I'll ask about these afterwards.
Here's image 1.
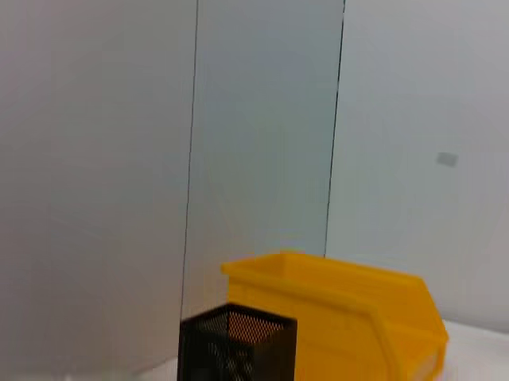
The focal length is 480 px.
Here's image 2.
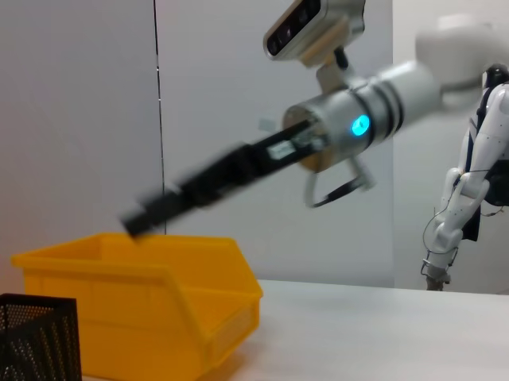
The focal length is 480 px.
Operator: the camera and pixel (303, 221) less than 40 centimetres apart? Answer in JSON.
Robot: {"answer": false}
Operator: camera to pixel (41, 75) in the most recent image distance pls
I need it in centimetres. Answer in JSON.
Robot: {"answer_cm": 59.3}
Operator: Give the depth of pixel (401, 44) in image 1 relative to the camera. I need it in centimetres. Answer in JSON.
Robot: {"answer_cm": 83.6}
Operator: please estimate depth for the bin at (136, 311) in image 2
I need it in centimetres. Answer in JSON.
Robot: {"answer_cm": 44.0}
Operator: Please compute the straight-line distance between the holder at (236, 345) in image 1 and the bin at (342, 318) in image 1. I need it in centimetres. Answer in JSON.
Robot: {"answer_cm": 14.0}
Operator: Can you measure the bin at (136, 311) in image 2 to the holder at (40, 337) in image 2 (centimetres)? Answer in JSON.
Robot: {"answer_cm": 11.5}
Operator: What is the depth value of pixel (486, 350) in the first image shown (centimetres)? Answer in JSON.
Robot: {"answer_cm": 66.3}
